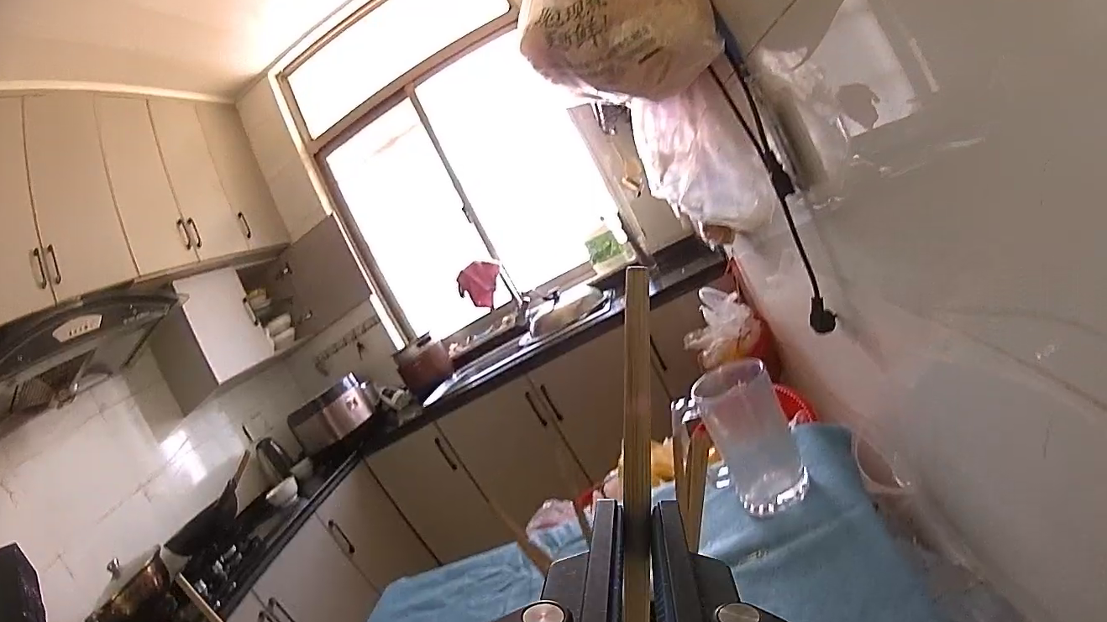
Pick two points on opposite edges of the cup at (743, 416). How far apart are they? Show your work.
Real span ≈ 16.7 cm
Edges: (721, 366), (785, 507)
Span in pixels = √((785 - 721)² + (507 - 366)²) = 155 px
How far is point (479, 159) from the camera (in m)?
1.972
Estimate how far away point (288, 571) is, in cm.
114.2
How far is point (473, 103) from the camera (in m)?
1.896
